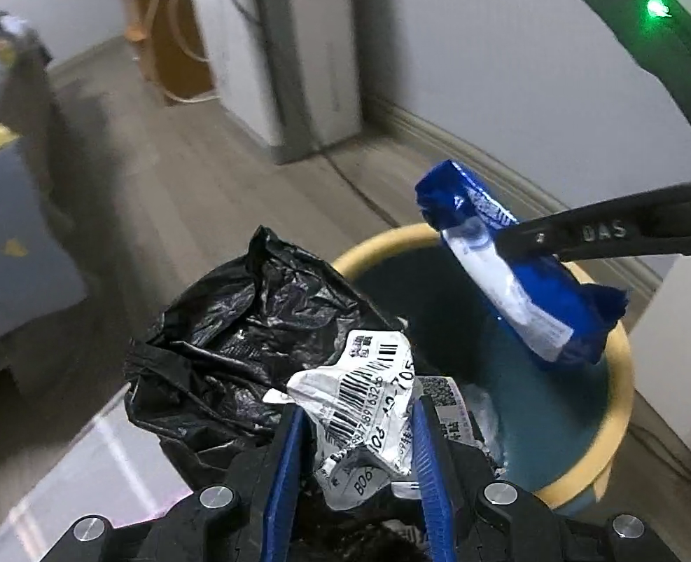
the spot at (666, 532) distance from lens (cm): 36.7
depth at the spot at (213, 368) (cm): 14.0
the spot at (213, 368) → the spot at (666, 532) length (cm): 58.7
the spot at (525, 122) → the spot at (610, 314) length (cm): 57.1
